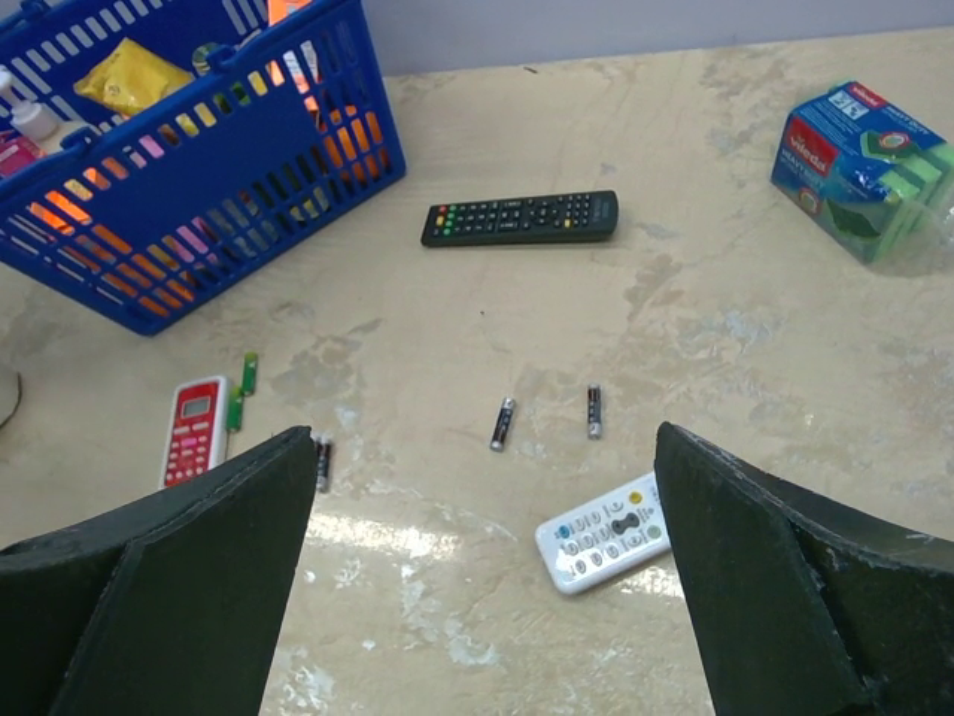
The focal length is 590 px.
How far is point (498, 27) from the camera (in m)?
0.662
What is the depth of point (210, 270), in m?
0.579
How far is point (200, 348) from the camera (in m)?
0.577
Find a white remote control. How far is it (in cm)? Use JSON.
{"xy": [611, 533], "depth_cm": 38.4}
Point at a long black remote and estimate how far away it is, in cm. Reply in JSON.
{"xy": [561, 217], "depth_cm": 52.4}
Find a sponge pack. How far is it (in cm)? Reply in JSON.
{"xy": [866, 170], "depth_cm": 41.7}
